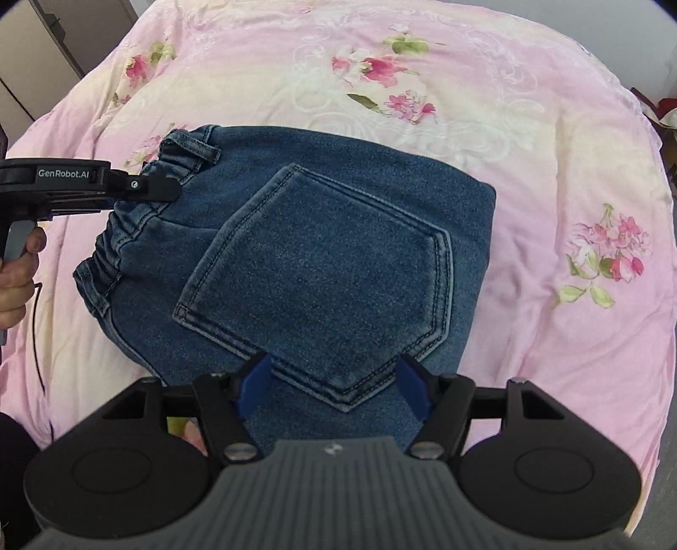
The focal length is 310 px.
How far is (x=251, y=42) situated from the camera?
18.31 inches

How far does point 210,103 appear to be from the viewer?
40.3 centimetres

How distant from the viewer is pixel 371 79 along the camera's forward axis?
359 millimetres

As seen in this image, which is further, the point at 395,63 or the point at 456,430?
the point at 395,63

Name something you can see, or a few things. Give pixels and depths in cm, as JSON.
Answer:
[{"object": "pink floral bed", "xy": [550, 178], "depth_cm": 26.6}, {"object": "pants", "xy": [330, 262], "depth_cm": 19.2}]

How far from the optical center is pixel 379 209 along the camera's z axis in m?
0.203

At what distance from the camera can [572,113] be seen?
0.281 m

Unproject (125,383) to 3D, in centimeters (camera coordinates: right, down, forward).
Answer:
(-22.0, 10.2, 26.1)

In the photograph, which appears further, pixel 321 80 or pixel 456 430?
pixel 321 80

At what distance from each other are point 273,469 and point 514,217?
0.289 m

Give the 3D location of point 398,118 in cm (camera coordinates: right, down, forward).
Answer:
(7.1, -19.2, 32.4)

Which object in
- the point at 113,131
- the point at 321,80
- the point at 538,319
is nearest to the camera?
the point at 538,319

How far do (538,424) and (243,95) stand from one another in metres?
0.495

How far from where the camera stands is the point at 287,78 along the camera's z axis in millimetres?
390

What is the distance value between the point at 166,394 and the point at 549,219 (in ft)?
1.059

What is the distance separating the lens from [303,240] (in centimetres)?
19.8

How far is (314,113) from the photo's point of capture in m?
0.350

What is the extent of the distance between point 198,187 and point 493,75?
1.340ft
